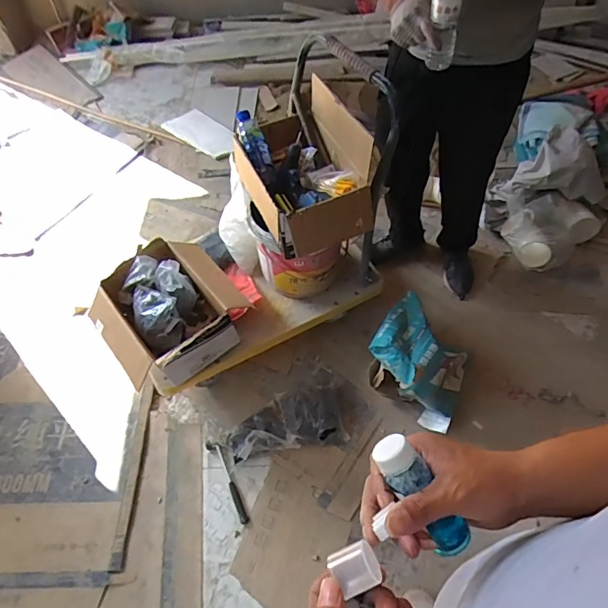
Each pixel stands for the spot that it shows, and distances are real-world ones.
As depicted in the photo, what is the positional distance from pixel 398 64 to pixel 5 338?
160.1 cm

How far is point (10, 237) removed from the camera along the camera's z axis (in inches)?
77.41

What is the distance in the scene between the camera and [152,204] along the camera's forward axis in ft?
6.956

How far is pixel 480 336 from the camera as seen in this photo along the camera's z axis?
1677mm

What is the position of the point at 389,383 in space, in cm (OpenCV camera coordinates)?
(27.4, 25.6, 149.4)

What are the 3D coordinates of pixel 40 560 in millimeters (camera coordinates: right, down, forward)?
(-740, 719, 1305)

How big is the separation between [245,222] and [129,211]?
3.088 ft

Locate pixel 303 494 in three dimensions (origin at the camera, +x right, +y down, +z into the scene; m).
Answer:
(-0.002, 0.571, 1.401)

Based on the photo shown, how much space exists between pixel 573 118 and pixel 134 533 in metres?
2.192

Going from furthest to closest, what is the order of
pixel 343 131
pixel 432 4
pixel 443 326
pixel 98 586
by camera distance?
pixel 443 326, pixel 98 586, pixel 343 131, pixel 432 4

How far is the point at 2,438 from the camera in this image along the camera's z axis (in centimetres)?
150.0

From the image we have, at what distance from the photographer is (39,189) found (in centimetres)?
213.3

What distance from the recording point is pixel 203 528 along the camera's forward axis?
4.433 feet

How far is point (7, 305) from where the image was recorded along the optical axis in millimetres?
1772

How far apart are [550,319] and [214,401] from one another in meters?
1.258

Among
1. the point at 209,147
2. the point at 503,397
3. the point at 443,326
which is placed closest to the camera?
the point at 503,397

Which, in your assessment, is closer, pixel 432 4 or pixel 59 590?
pixel 432 4

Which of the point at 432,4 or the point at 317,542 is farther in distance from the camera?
the point at 317,542

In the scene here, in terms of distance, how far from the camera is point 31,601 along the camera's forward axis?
1258mm

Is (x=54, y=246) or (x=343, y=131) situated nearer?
(x=343, y=131)

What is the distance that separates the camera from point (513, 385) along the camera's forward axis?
1.574 metres

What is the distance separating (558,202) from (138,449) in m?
1.755

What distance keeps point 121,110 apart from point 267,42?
876 millimetres
